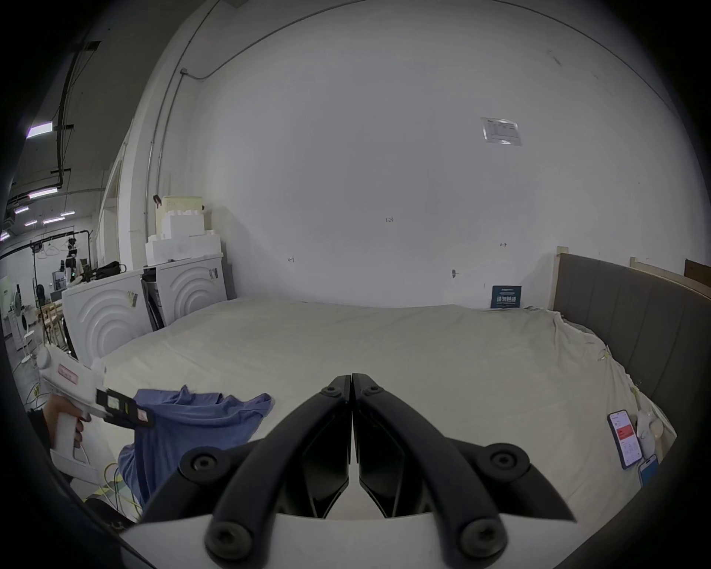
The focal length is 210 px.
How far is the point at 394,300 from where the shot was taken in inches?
45.39

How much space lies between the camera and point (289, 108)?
1.08m

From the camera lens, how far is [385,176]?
40.22 inches

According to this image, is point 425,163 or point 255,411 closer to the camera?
point 255,411

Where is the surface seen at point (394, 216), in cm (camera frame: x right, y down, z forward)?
(20.3, -36.3, 105.6)

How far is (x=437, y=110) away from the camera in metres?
0.83

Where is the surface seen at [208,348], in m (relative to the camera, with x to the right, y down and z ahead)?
(-0.565, 0.244, 0.656)

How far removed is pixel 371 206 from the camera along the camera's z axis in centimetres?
108.5

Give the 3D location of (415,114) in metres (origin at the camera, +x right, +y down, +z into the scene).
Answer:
(0.326, -0.937, 0.875)

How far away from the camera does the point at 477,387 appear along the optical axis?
42.3 cm

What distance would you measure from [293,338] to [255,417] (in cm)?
39.8

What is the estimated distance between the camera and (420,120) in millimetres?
878

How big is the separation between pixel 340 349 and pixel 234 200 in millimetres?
1445

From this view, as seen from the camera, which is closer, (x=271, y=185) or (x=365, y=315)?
(x=365, y=315)

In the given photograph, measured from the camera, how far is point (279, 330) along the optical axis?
828 millimetres

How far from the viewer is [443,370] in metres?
0.52

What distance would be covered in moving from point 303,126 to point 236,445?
1.57 metres

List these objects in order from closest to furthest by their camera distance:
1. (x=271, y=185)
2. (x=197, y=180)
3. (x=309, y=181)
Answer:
1. (x=309, y=181)
2. (x=271, y=185)
3. (x=197, y=180)

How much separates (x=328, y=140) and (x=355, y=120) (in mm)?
203

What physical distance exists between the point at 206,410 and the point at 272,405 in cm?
17.5

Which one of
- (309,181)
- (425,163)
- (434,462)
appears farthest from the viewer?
(309,181)

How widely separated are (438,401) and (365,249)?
88.1cm
